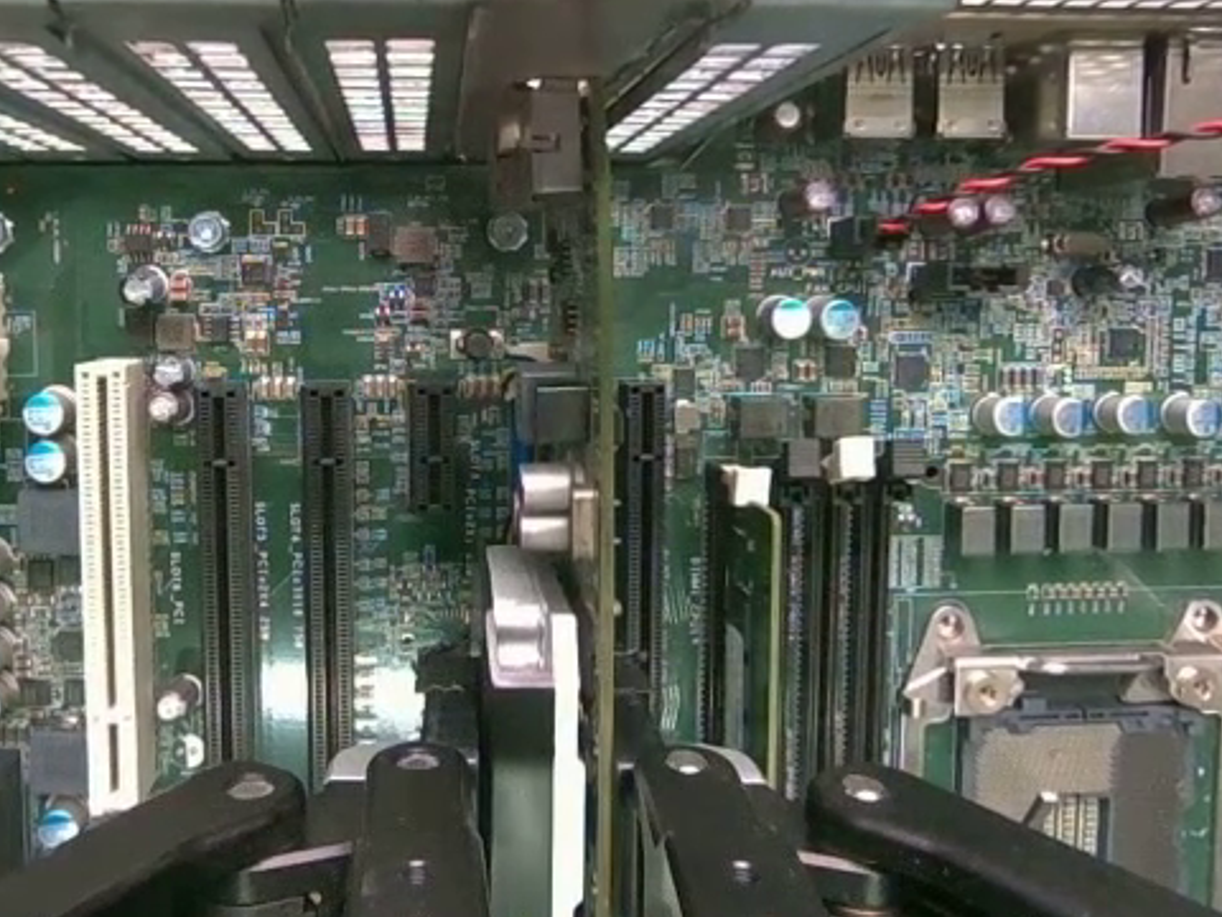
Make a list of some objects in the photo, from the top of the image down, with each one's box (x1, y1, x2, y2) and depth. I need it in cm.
- white expansion slot: [74, 359, 158, 815], 18.6 cm
- black expansion slot: [407, 377, 458, 512], 19.8 cm
- black expansion slot: [196, 380, 260, 764], 20.1 cm
- black expansion slot: [616, 380, 667, 695], 19.8 cm
- black expansion slot: [300, 382, 354, 787], 19.9 cm
- silver capacitor: [970, 392, 1029, 438], 20.2 cm
- silver capacitor: [1092, 392, 1158, 438], 20.3 cm
- silver capacitor: [1029, 392, 1090, 438], 20.2 cm
- silver capacitor: [155, 672, 204, 723], 19.6 cm

